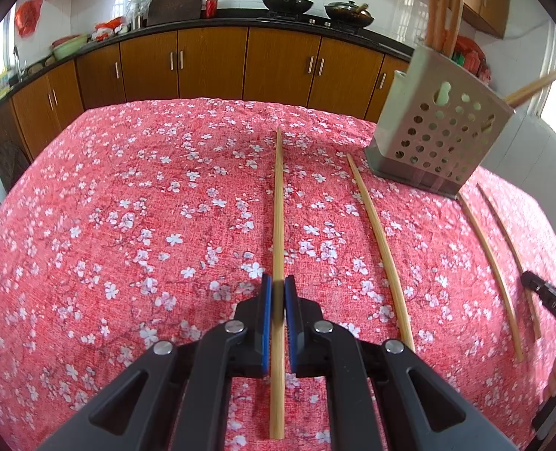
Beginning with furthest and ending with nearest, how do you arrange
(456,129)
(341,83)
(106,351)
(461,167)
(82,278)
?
(341,83)
(461,167)
(456,129)
(82,278)
(106,351)

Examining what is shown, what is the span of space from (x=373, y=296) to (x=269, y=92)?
1.298 metres

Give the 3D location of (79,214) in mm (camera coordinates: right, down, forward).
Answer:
(-164, -9, 137)

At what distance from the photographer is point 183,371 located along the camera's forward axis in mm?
62

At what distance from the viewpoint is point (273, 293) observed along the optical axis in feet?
0.403

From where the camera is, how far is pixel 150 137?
0.700 ft

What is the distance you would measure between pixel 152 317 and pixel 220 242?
6.4cm

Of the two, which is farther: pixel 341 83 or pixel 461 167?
pixel 341 83

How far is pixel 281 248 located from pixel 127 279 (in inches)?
3.95

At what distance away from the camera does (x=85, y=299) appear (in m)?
0.101

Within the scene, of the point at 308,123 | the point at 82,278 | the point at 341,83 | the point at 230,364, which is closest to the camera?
the point at 230,364

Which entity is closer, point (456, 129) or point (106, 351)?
point (106, 351)

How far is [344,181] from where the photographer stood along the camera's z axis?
205 mm

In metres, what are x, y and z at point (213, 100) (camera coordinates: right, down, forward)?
(-0.092, -0.179, 0.286)

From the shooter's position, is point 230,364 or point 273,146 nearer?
point 230,364

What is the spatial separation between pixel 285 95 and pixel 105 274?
4.330 feet

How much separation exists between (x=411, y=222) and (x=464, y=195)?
15.7 cm

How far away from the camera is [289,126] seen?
258mm

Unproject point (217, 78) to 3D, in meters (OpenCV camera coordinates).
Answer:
(-0.332, -0.817, 1.056)

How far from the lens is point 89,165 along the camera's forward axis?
0.176 meters

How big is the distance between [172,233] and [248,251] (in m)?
0.053

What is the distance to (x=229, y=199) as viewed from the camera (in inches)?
6.68

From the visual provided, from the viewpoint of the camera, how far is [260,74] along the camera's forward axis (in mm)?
1057
